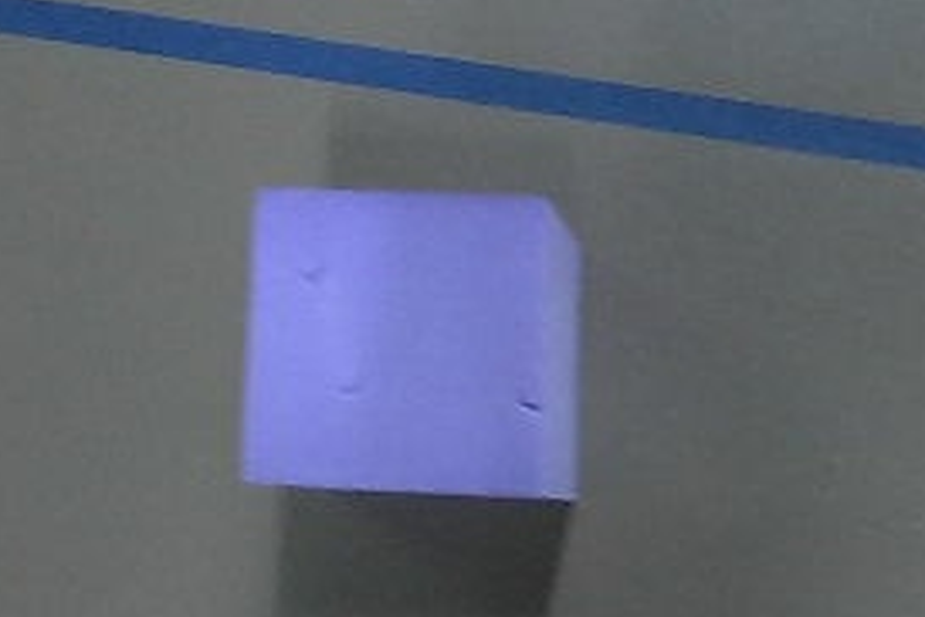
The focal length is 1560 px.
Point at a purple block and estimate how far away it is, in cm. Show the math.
Pixel: (408, 313)
Endpoints: (408, 490), (418, 195)
Size in the image = √((418 − 408)² + (490 − 195)²) = 295 px
Physical size ≈ 6.0 cm
Distance from the camera = focal length × physical size ÷ size in the image = 1560 × 6.0 ÷ 295 = 31.7 cm
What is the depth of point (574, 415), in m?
0.371
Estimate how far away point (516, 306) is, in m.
0.316
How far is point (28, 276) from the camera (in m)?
0.388
